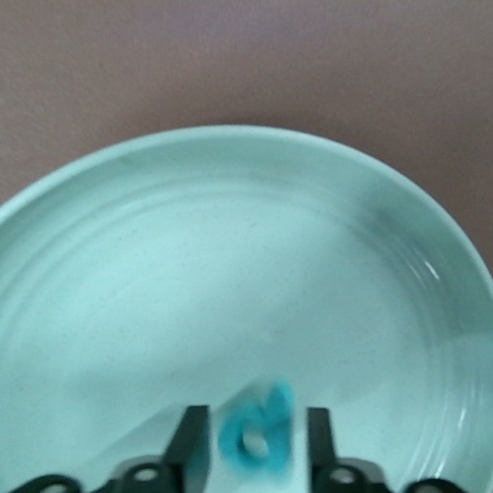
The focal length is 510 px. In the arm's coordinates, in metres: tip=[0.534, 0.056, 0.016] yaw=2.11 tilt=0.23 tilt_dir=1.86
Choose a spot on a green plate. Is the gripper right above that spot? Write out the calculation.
Green plate: at (200, 277)
Spot straight below the gripper: (256, 425)
Offset right in the image: about -0.016 m
Offset up in the image: about 0.051 m
Image right, in the arm's axes = (cos(yaw), sin(yaw)) = (cos(2.11), sin(2.11)) = (-0.513, 0.858)
Image up, in the arm's axes = (-sin(yaw), cos(yaw)) = (-0.858, -0.513)
Move = offset right * image right + offset up * image up = -0.016 * (-0.513, 0.858) + 0.051 * (-0.858, -0.513) = (-0.036, -0.040) m
New position = tip + move = (0.534, 0.056) + (-0.036, -0.040) = (0.498, 0.016) m
Length of the move = sqrt((-0.036)^2 + (-0.040)^2) = 0.054 m
Lined up (within 0.02 m)? 0.054 >= 0.02, so no
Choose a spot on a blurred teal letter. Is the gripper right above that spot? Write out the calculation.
Blurred teal letter: at (256, 435)
Spot straight below the gripper: (256, 425)
Offset right in the image: about 0.000 m
Offset up in the image: about -0.004 m
Image right, in the arm's axes = (cos(yaw), sin(yaw)) = (cos(2.11), sin(2.11)) = (-0.513, 0.858)
Image up, in the arm's axes = (-sin(yaw), cos(yaw)) = (-0.858, -0.513)
Move = offset right * image right + offset up * image up = 0.000 * (-0.513, 0.858) + (-0.004) * (-0.858, -0.513) = (0.003, 0.002) m
New position = tip + move = (0.534, 0.056) + (0.003, 0.002) = (0.537, 0.058) m
Length of the move = sqrt(0.003^2 + 0.002^2) = 0.004 m
Lined up (within 0.02 m)? 0.004 < 0.02, so yes
